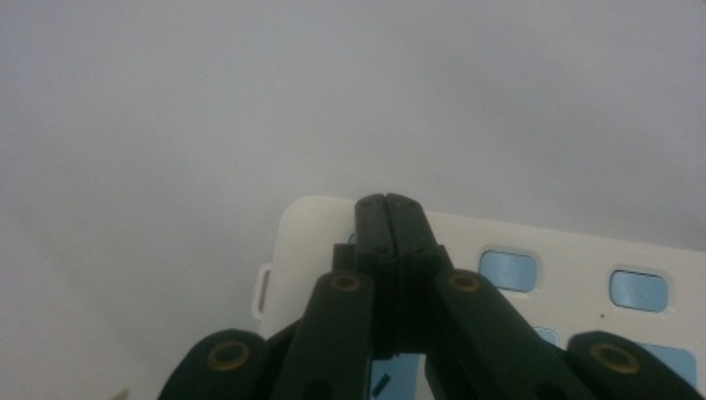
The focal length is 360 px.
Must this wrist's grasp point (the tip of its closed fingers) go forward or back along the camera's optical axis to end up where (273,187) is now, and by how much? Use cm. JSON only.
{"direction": "forward", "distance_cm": 3.7}

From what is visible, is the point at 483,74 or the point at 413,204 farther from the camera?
the point at 483,74

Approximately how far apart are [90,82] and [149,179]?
0.052 m

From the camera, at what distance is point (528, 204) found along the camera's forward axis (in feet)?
0.493

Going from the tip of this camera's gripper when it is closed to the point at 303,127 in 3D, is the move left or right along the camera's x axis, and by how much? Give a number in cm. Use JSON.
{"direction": "left", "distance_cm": 2.9}

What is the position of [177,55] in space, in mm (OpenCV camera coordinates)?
(-77, -64, 159)

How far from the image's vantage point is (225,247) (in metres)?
0.145

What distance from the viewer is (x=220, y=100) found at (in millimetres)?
156

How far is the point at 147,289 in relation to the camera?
0.464 feet

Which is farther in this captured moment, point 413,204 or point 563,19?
point 563,19

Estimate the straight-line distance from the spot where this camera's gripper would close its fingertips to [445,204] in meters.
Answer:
0.048

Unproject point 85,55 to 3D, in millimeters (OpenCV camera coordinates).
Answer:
(-118, -63, 158)

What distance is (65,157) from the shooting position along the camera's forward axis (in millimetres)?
150

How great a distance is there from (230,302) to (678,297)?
15.3 cm

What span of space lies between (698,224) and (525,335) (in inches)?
5.90

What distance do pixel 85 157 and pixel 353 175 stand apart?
4.43 inches

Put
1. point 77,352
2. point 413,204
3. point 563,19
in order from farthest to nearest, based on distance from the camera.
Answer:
point 563,19
point 77,352
point 413,204

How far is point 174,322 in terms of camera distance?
0.139m

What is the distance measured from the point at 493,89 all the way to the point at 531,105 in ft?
0.059

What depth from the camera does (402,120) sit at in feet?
0.510

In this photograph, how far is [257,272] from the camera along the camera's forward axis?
5.65 inches

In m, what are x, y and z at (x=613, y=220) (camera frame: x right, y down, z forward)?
(0.109, 0.009, 0.149)

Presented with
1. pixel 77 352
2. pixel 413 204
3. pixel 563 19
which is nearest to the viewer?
pixel 413 204

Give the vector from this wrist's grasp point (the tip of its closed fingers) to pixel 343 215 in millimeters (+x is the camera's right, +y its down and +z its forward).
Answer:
(-12, -1, 6)

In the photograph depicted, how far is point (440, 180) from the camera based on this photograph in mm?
151

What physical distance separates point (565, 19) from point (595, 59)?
2.3cm
